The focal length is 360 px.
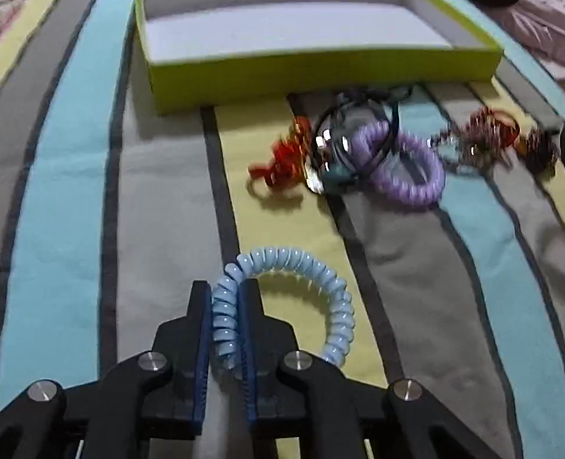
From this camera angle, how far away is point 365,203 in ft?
0.548

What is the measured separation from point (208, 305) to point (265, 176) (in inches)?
3.02

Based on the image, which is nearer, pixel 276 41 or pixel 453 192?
pixel 453 192

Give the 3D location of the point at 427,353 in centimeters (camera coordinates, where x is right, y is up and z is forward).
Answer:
(5.9, -5.0, 12.9)

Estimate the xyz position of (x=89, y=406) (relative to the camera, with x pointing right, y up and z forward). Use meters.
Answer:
(-0.039, -0.039, 0.062)

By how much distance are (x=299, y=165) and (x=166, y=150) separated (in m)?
0.068

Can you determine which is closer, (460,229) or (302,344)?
(302,344)

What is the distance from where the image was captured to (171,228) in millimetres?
148

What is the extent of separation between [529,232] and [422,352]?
10.5 cm

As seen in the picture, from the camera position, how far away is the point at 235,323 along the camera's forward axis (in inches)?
4.80

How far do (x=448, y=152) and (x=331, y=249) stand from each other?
0.347ft

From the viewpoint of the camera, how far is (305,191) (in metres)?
0.168

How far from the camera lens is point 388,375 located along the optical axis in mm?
124

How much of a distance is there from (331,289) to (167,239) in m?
0.071

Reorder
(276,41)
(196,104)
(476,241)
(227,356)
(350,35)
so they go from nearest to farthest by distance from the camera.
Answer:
(227,356) < (476,241) < (196,104) < (276,41) < (350,35)

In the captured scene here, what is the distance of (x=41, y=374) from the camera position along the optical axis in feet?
0.343

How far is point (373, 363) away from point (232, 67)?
0.155 m

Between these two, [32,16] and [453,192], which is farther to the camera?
[32,16]

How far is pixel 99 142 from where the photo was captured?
0.552 feet

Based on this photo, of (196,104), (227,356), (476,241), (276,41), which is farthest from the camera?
(276,41)

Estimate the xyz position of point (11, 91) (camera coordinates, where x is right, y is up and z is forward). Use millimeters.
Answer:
(-189, 96, 186)

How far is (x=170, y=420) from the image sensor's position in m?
0.063

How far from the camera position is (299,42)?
239 millimetres
